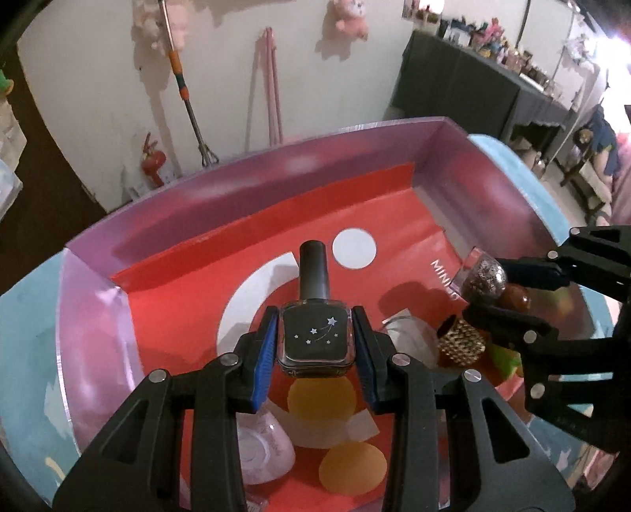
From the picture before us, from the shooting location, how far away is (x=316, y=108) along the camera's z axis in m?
1.12

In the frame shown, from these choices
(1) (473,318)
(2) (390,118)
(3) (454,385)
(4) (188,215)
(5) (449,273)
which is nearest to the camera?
(3) (454,385)

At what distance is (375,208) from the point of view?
0.19 metres

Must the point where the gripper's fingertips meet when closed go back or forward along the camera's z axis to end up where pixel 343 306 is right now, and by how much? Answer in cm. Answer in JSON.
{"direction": "back", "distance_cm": 2.1}

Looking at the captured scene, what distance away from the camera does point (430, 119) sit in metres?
0.16

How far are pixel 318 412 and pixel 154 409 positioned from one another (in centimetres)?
8.9

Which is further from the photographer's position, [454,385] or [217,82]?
[217,82]

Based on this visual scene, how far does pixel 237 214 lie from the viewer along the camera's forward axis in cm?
15.8

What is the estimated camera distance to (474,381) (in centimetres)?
5.7

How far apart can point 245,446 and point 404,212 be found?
0.20m

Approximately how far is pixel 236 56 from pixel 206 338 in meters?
1.06

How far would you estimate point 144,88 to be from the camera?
637mm

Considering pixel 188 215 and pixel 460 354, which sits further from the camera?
pixel 188 215

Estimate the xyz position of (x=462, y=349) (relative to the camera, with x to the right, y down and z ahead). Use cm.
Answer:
(9.0, 5.9, 11.8)

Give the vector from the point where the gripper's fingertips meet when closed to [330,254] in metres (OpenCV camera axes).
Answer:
(0.012, -0.033, 0.043)

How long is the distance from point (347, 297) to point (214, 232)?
0.10 meters

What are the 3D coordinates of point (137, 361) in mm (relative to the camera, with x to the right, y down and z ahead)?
(-126, 80, 128)

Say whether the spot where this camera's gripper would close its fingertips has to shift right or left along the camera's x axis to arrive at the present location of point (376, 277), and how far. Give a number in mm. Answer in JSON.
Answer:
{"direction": "right", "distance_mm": 45}

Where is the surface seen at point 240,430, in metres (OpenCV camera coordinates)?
(-0.037, 0.092, 0.096)

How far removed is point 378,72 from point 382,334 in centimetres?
140.3

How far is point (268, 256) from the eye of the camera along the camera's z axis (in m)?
0.17

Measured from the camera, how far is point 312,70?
913 millimetres

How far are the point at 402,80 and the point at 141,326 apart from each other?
152.8 centimetres

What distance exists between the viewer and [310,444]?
112mm

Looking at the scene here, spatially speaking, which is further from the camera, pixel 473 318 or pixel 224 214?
pixel 224 214

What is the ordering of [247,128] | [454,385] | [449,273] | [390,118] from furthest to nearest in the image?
[390,118] > [247,128] > [449,273] > [454,385]

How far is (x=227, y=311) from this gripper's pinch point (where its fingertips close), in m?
0.06
